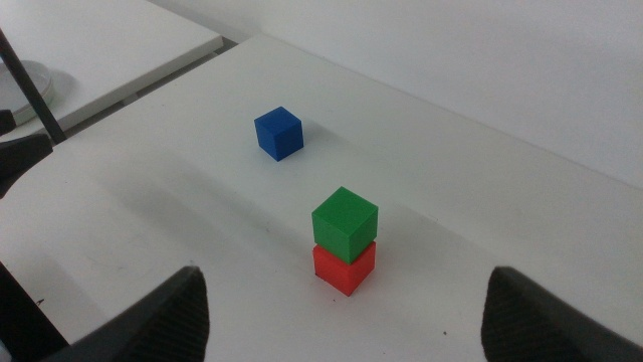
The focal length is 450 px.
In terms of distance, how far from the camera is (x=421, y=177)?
63.2 cm

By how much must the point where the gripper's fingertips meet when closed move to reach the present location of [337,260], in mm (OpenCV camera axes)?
(10, 55, 368)

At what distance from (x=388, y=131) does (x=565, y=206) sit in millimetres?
261

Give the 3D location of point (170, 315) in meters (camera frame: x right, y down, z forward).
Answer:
(-0.031, 0.028, 0.093)

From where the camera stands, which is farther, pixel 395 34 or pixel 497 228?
pixel 395 34

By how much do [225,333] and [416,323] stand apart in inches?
8.07

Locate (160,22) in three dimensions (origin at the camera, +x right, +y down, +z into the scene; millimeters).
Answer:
(-342, -333, 968)

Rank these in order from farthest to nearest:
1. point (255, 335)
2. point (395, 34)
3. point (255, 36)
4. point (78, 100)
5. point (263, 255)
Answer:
1. point (255, 36)
2. point (78, 100)
3. point (395, 34)
4. point (263, 255)
5. point (255, 335)

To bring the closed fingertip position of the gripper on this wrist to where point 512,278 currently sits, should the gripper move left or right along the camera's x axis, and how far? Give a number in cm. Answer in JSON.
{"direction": "right", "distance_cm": 3.8}

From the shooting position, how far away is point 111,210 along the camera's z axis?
2.030ft

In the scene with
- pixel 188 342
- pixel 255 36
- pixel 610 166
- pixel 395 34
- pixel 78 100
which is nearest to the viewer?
pixel 188 342

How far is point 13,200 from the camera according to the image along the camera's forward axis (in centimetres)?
63.9

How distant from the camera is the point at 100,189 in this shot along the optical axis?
0.645m

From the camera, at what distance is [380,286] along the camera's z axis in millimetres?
520

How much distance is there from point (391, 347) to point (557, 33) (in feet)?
1.390

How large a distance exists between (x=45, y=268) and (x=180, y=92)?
35.5 centimetres

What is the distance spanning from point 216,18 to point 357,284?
0.745 metres

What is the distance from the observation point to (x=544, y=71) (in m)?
0.599

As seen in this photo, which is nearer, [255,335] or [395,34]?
[255,335]

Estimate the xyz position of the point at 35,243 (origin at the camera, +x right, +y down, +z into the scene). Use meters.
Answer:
(-0.368, 0.082, 0.587)

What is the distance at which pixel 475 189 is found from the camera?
617 mm

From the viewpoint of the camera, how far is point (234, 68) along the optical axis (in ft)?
2.697

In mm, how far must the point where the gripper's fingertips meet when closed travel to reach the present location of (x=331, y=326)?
392

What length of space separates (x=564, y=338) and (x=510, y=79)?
61.7 cm

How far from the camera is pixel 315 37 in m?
0.843

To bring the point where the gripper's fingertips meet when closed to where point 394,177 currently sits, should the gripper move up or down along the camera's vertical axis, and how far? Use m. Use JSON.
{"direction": "up", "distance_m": 0.035}

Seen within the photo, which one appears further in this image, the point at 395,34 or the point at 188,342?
the point at 395,34
